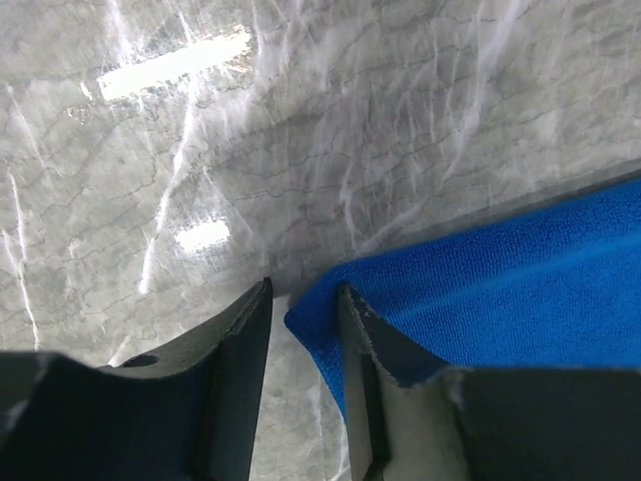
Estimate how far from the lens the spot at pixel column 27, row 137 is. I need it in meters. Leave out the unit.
0.12
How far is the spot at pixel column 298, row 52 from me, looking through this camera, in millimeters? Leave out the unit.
115
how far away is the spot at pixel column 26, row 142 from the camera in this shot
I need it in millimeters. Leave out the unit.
122
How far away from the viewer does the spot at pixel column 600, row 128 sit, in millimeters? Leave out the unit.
130
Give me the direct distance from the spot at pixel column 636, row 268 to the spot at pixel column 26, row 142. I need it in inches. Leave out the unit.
9
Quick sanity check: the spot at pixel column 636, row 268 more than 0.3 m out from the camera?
No
